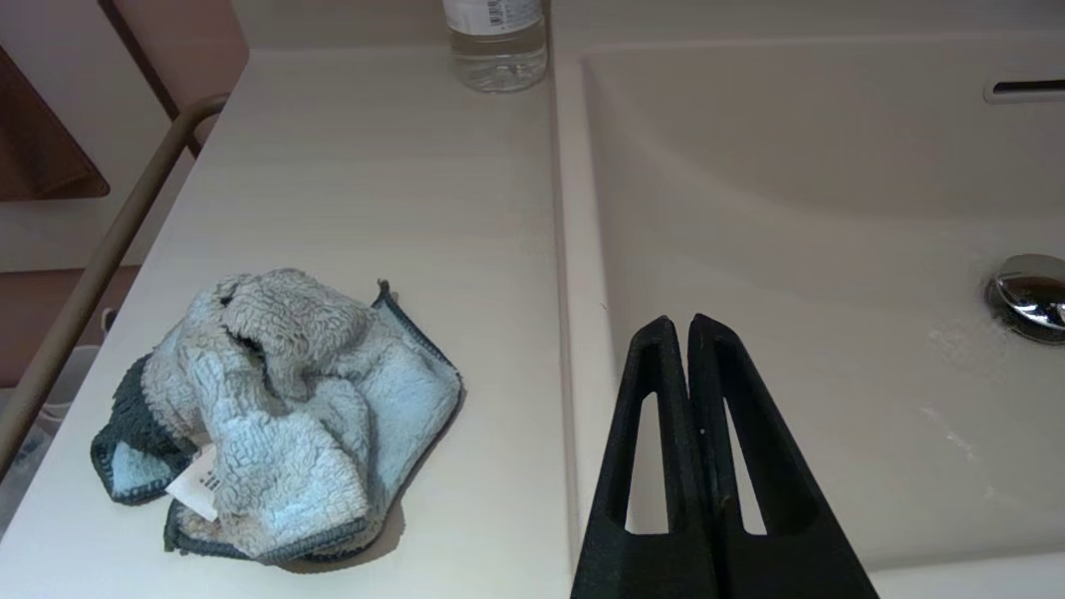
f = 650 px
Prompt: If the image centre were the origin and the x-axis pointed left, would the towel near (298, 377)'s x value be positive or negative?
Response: positive

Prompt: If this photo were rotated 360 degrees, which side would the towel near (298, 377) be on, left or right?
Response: left

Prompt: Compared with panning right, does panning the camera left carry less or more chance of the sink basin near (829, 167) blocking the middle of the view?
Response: less

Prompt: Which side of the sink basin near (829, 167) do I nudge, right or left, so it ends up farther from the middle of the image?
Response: left

